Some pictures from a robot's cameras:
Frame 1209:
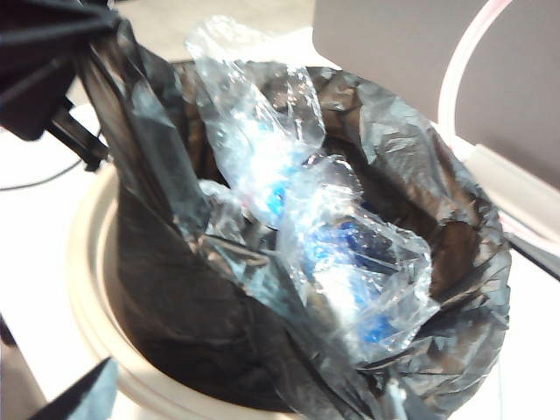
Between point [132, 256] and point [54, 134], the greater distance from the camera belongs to point [54, 134].
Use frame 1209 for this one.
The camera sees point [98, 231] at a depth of 8.8 inches.
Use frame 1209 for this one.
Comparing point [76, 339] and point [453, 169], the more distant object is point [76, 339].
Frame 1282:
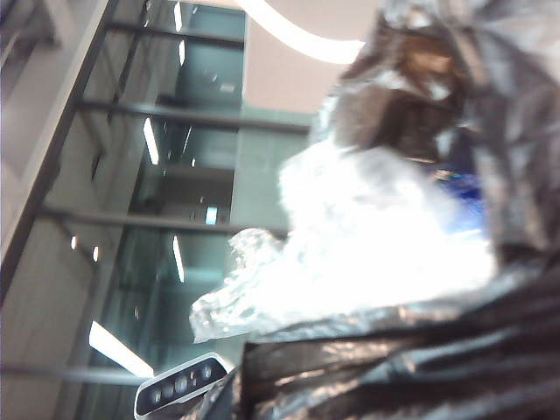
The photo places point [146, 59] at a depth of 152.4 inches.
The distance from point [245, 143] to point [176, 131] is 30.4 inches.
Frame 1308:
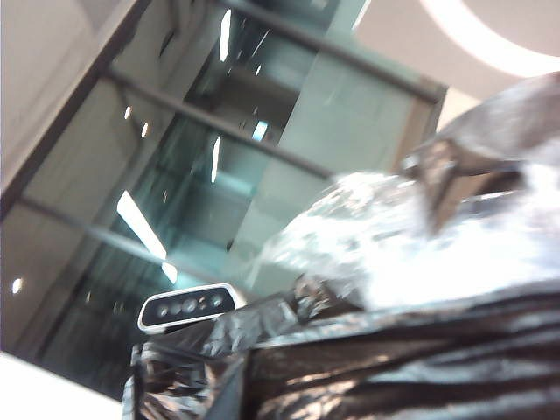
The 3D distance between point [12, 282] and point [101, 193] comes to 37.6 inches.
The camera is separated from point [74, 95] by 106.9 inches.
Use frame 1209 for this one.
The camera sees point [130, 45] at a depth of 6.6 inches.
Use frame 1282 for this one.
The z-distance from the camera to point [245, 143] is 134.4 inches.
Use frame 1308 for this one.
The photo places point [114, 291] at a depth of 134.8 inches.
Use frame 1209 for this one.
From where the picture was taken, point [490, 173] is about 25.5 inches away.
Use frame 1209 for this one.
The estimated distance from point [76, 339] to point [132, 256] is 12.0 inches.
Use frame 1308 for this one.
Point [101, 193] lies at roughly 137.1 inches from the camera.
